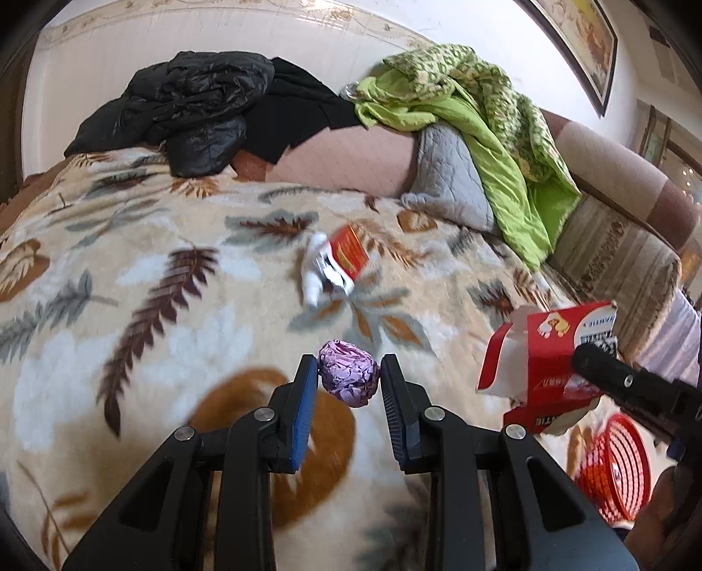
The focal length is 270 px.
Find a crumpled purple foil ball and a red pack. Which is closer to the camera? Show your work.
Crumpled purple foil ball: pixel (349, 378), depth ≈ 11.1 cm
Red pack: pixel (349, 255), depth ≈ 31.3 cm
Comparison: 11.1 < 31.3
Closer: crumpled purple foil ball
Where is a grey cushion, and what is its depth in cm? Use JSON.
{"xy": [448, 185], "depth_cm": 59.9}
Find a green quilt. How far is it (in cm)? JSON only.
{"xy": [496, 132], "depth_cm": 64.7}
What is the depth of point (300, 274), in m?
0.30
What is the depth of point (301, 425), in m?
0.08
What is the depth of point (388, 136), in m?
0.65
